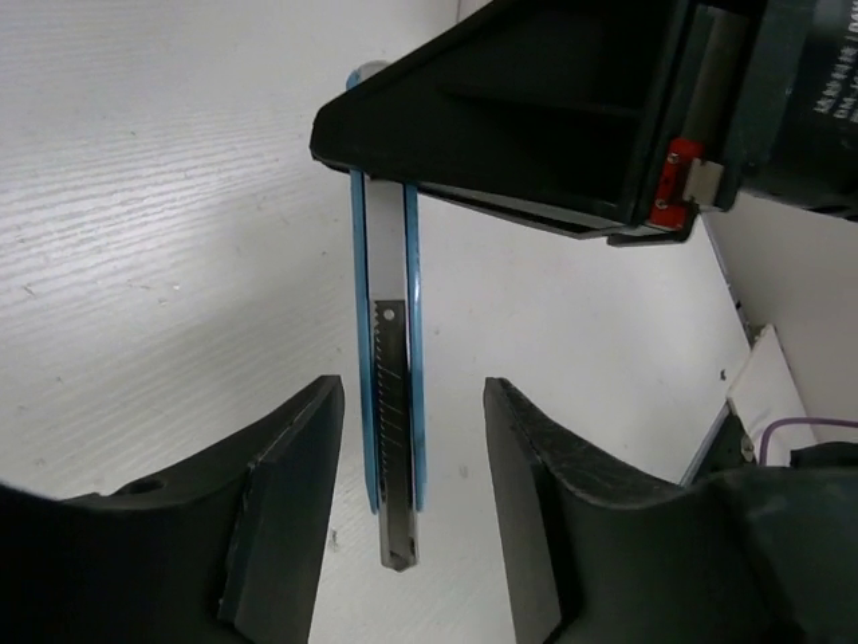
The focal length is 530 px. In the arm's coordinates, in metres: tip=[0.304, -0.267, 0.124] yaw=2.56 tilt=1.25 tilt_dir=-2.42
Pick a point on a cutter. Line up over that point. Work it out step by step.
Cutter: pixel (389, 403)
Spot straight below the gripper: (412, 386)
Gap right in the picture ≈ -0.004 m
Gap up in the picture ≈ -0.004 m
Picture right, in the arm's axes = (cos(yaw), sin(yaw)) = (cos(2.56), sin(2.56)) = (-0.836, 0.549)
Picture up, in the arm's axes = (-sin(yaw), cos(yaw)) = (-0.549, -0.836)
Move = gap right * picture right + gap up * picture up = -0.004 * (-0.836, 0.549) + (-0.004) * (-0.549, -0.836) = (0.006, 0.001) m
Target = tip + move = (0.304, -0.267) + (0.006, 0.001) = (0.310, -0.266) m
Length of the move = sqrt(0.006^2 + 0.001^2) = 0.006 m
Lined up before the move (within 0.02 m)? 0.006 < 0.02, so yes
